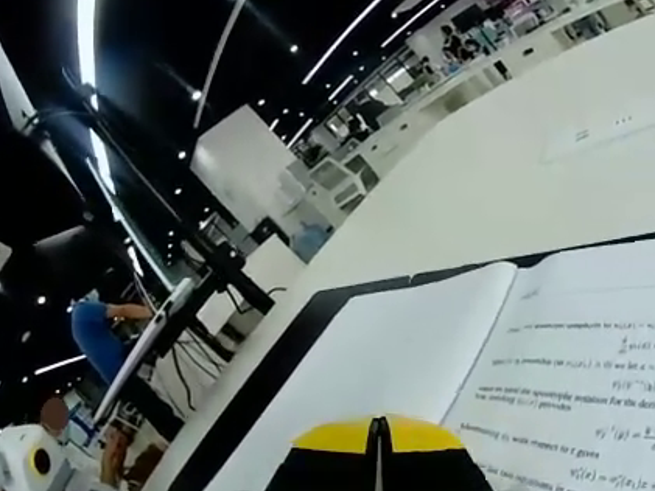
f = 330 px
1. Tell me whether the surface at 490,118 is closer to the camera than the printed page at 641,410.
No.
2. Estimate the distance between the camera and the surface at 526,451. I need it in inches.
2.8 in.
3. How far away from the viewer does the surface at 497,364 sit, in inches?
4.4 in.
